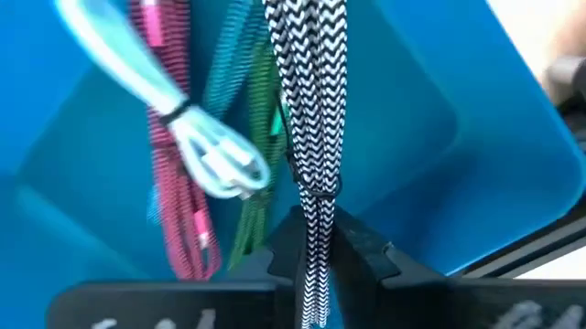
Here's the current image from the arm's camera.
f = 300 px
am i left of the blue bin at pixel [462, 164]
Reply YES or NO.
YES.

What's the z-distance of the blue bin from the camera? Reply in plain English.
The blue bin sits about 15.8 cm away.

